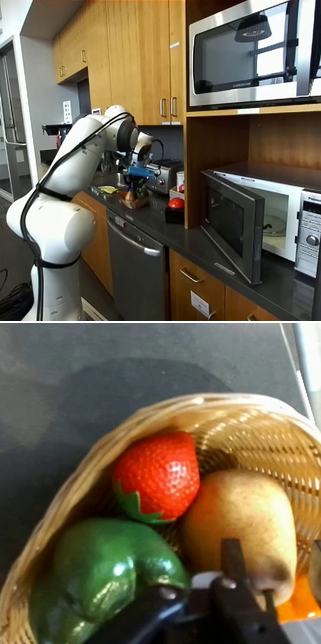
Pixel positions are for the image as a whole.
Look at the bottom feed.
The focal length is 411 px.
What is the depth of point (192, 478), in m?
0.20
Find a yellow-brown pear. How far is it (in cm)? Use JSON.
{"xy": [241, 511], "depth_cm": 19.6}
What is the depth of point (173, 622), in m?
0.11
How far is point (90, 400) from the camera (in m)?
0.21
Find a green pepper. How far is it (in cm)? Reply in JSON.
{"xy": [99, 575], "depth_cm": 17.5}
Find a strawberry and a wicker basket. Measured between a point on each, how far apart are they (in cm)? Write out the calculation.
Strawberry: pixel (160, 474), depth ≈ 19.0 cm
Wicker basket: pixel (312, 463), depth ≈ 20.5 cm
Offset across the image ≈ 7.4 cm
Depth offset = 20.5 − 19.0 = 1.5 cm
Straight-line distance = √(offset across the image² + depth offset²) = √(7.4² + 1.5²) = 7.6 cm
